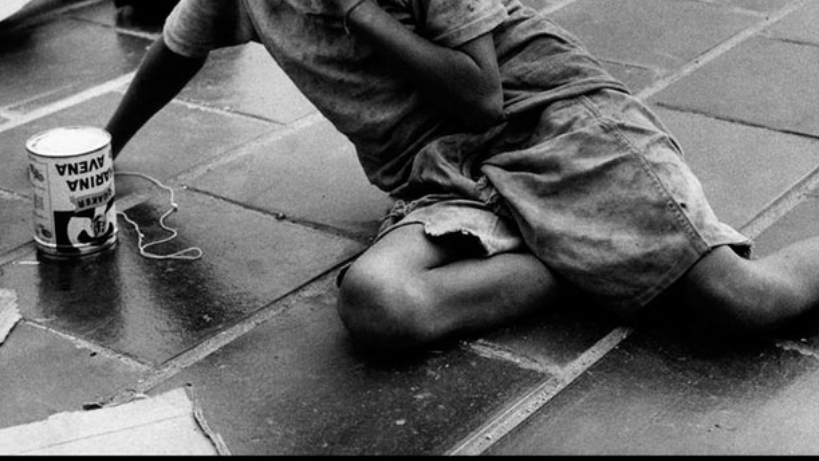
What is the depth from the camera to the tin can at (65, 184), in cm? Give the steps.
Edge pixels: (66, 127), (79, 256)
Physical span parallel to the image plane ≈ 21.7 cm
Apparent span = sqrt((79 - 66)^2 + (256 - 127)^2) = 130 px
Focal length ≈ 1470 px
Depth = focal length * physical span / apparent span = 1470 * 21.7 / 130 = 245.4 cm
